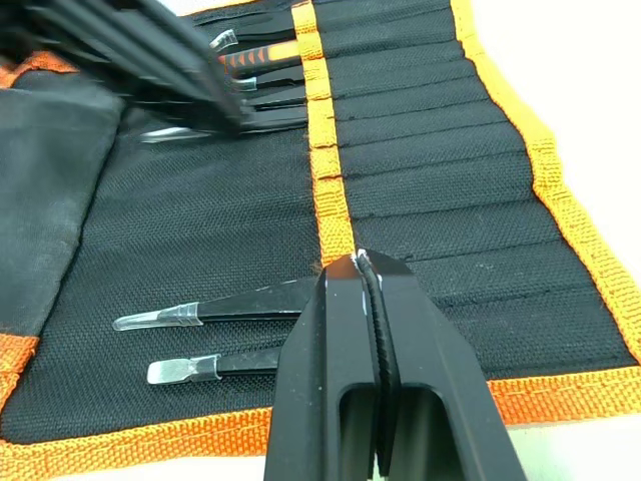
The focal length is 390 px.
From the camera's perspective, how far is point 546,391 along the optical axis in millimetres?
91

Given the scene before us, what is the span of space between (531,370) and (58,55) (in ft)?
0.547

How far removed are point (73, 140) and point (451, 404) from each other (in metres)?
0.178

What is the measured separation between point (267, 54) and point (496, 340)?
156 mm

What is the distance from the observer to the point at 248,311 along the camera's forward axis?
0.113 m

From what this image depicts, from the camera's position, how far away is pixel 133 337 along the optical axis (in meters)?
0.115

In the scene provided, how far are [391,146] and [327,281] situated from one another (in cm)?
8.1

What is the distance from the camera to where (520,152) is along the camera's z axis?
12.9 centimetres

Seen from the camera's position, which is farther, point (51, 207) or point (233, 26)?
point (233, 26)

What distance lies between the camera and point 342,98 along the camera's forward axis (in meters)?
0.163

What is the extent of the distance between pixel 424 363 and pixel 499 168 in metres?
0.090

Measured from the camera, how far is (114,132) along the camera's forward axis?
171 mm

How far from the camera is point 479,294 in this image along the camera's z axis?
10.6 cm

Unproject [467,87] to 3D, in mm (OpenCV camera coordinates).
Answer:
(59, -60, 157)

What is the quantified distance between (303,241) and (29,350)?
0.287 ft

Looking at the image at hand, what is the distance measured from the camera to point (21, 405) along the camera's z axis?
107 mm

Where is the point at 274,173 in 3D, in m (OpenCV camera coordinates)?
(-0.016, -0.023, 0.139)

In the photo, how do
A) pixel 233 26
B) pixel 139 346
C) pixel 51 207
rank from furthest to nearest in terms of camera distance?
pixel 233 26 > pixel 51 207 > pixel 139 346

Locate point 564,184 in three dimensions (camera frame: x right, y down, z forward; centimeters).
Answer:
(7.5, -1.6, 11.9)

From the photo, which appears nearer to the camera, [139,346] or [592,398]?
[592,398]

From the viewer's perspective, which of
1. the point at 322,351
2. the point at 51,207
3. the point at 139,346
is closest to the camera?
the point at 322,351

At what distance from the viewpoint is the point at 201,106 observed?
0.461 feet

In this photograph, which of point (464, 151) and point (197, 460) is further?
point (464, 151)
